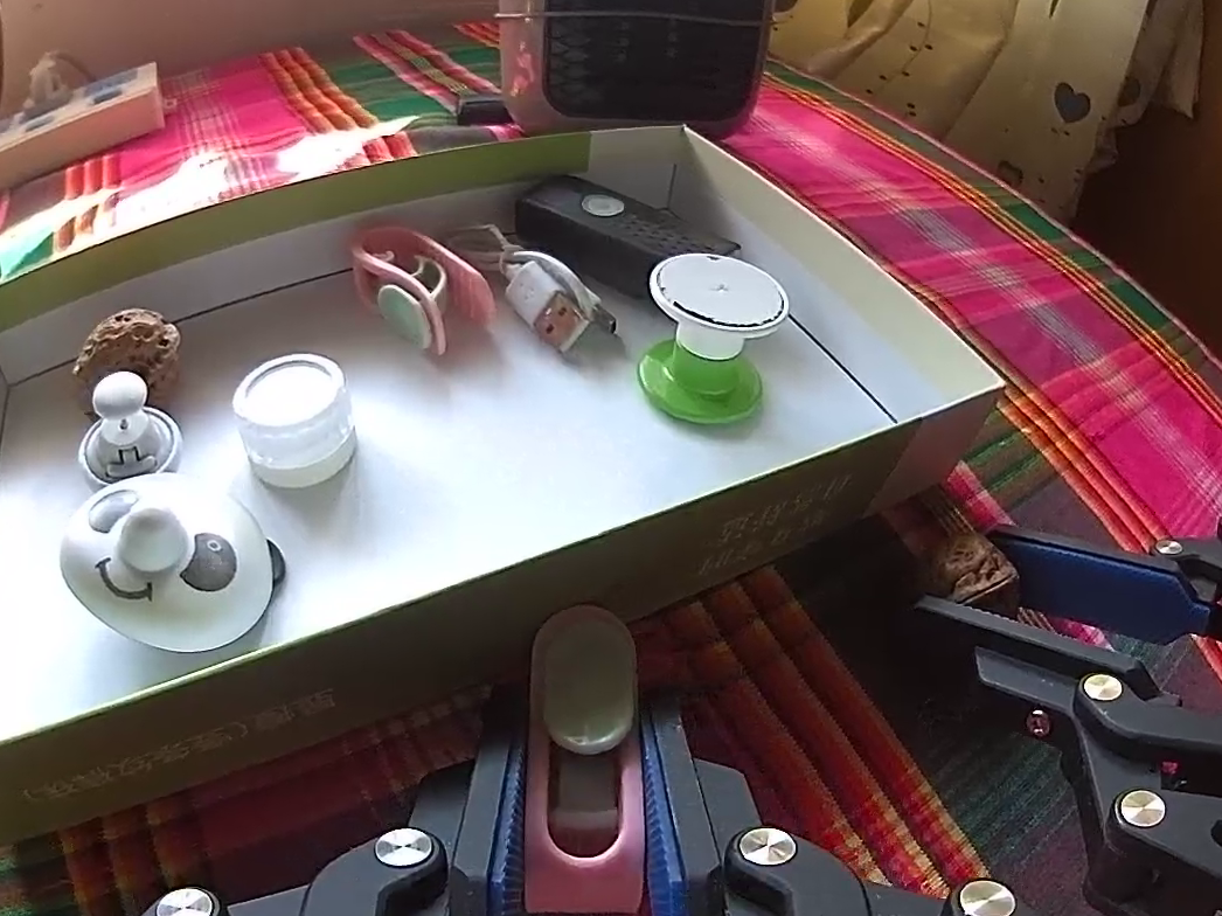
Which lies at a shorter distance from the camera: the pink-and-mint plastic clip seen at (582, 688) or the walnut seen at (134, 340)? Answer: the pink-and-mint plastic clip
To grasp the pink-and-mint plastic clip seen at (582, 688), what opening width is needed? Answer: 17 millimetres
